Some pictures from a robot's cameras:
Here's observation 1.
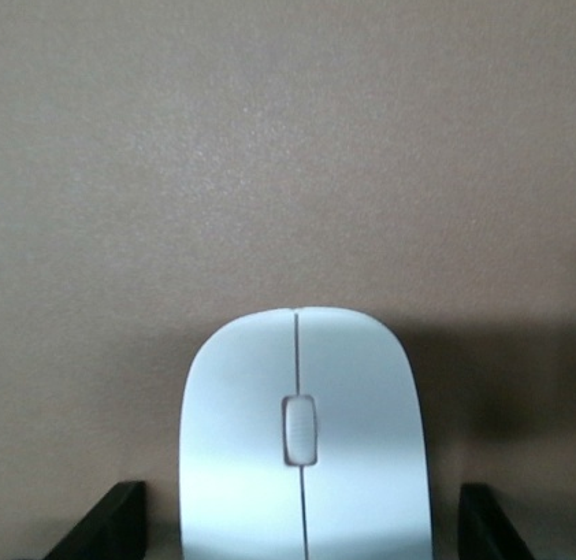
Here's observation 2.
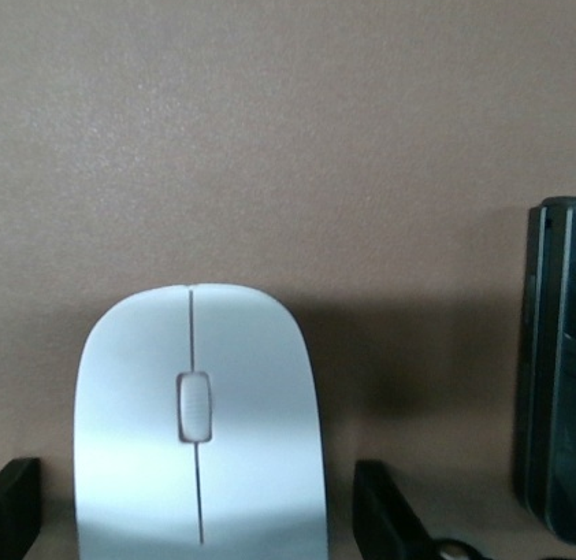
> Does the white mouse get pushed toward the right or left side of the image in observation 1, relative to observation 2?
Right
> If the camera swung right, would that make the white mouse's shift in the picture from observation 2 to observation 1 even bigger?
No
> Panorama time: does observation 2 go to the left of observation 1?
No
